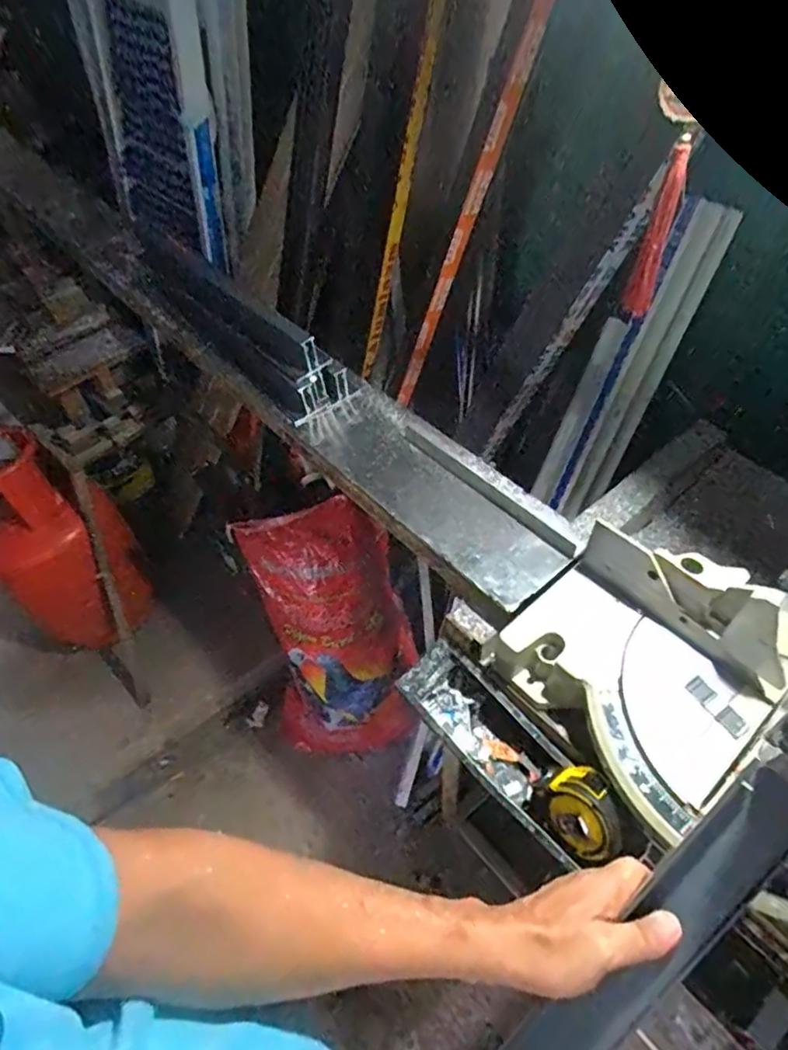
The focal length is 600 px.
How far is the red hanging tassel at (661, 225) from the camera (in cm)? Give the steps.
Edges: (685, 132), (631, 318)
Physical size ≈ 16.7 cm
Size in the image = √((685 − 631)² + (318 − 132)²) = 194 px
Depth = focal length × physical size ÷ size in the image = 600 × 16.7 ÷ 194 = 51.6 cm
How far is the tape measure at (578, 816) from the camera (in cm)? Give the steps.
Edges: (583, 765), (583, 866)
Physical size ≈ 9.4 cm
Size in the image = 866 − 765 = 101 px
Depth = focal length × physical size ÷ size in the image = 600 × 9.4 ÷ 101 = 55.8 cm
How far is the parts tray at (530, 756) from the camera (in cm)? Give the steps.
Edges: (416, 664), (651, 866)
Physical size ≈ 33.4 cm
Size in the image = √((651 − 416)² + (866 − 664)²) = 310 px
Depth = focal length × physical size ÷ size in the image = 600 × 33.4 ÷ 310 = 64.6 cm
